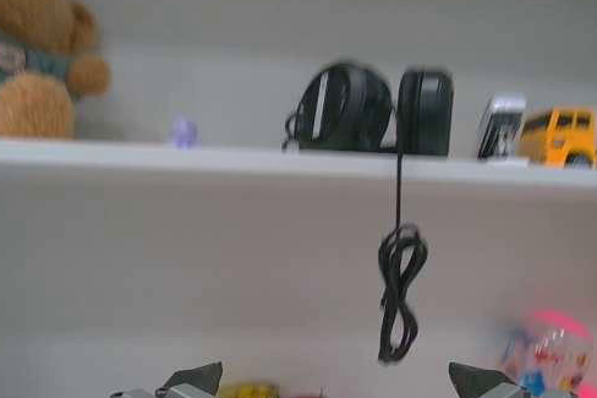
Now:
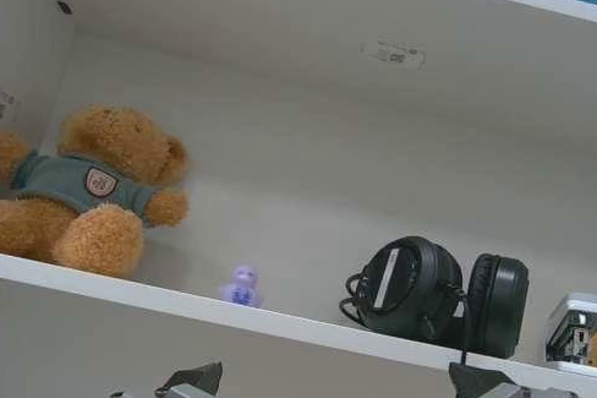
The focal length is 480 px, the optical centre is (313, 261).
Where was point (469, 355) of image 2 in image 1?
[405, 157]
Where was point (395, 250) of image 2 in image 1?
[325, 76]
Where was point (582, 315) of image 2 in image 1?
[506, 117]
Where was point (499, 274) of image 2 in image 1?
[424, 87]
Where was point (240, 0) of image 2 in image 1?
out of view
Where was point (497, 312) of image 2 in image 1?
[426, 120]
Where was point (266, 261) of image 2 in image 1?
[203, 122]
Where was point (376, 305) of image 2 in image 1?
[314, 134]
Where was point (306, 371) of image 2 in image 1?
[263, 221]
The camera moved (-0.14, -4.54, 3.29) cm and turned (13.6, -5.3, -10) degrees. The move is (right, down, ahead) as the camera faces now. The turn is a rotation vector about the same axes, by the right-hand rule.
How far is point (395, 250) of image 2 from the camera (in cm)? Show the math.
In image 1: (325, 76)
Lens distortion: small
With the camera's turn undone = (325, 76) rotated by (-13.6, 5.3, 10) degrees = (388, 205)
Parallax in y = 205 - 250 = -45 px
Pixels from centre = 205 - 261 = -56 px
Depth = (focal length * move down - pixels from centre * move ahead) / parallax = (480 * (-4.54) - (-56) * 3.29) / (-45) = (-2179.2 - (-184.24)) / (-45) = -1994.96 / (-45) = 44.3 cm
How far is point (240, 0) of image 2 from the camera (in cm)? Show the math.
In image 1: out of view, so can't triangulate
Estimated depth ≈ 51.4 cm
